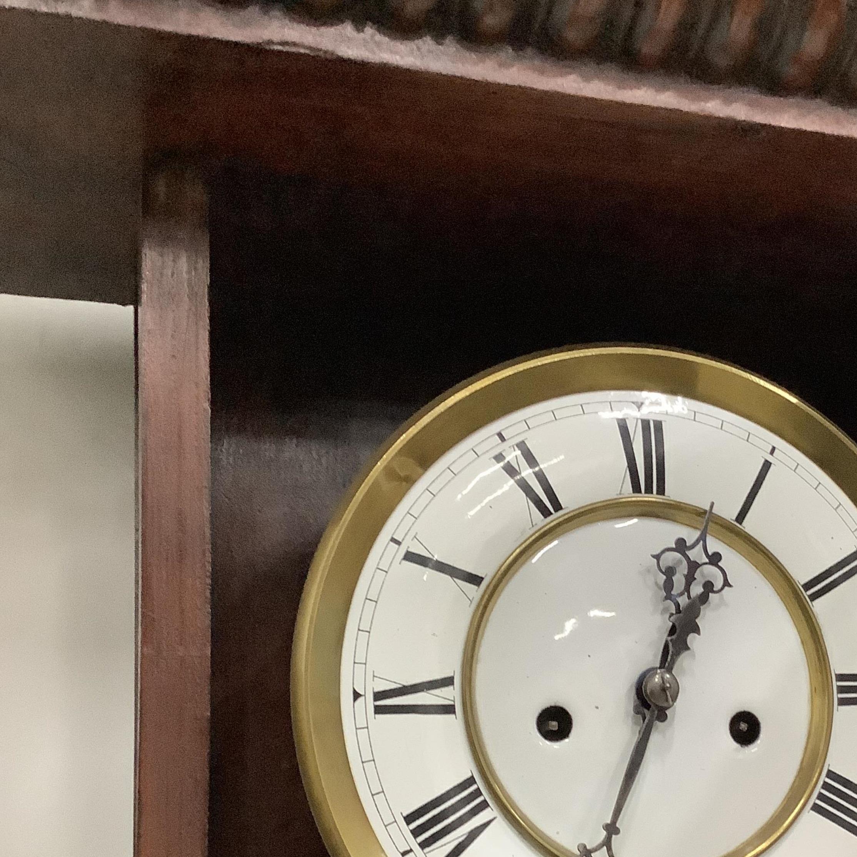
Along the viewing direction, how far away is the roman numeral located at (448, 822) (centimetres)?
45.2 centimeters

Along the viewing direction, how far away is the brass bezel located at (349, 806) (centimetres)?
44.3 centimeters

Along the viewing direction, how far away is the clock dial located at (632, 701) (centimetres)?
47.1 centimeters

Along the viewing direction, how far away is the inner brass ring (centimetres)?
48.7 centimeters

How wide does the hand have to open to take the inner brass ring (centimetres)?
10.2 centimeters

